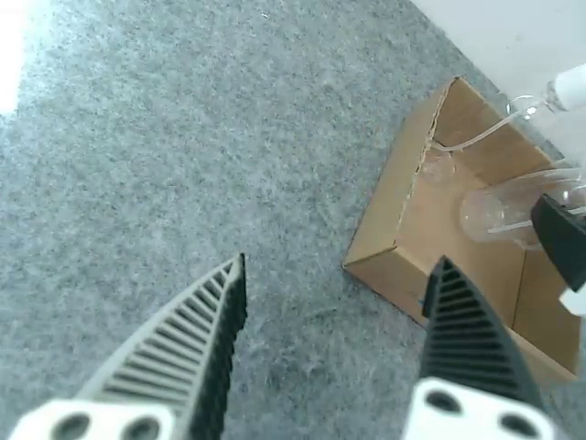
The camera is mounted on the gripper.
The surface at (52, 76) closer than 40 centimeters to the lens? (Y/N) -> Y
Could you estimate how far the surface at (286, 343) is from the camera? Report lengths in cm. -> 23 centimeters
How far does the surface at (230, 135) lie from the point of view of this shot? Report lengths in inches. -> 10 inches
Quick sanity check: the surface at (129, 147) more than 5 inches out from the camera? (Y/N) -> Y
